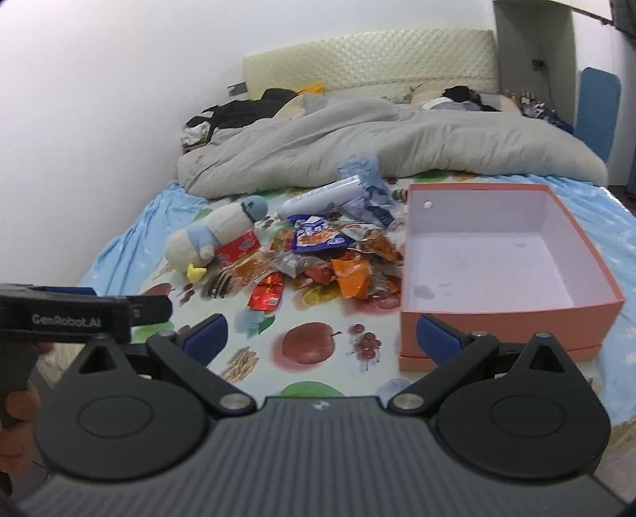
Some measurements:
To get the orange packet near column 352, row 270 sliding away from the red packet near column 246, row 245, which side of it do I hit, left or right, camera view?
left
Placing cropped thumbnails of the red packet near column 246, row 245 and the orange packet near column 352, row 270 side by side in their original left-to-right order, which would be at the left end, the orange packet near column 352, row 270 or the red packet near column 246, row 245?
the red packet
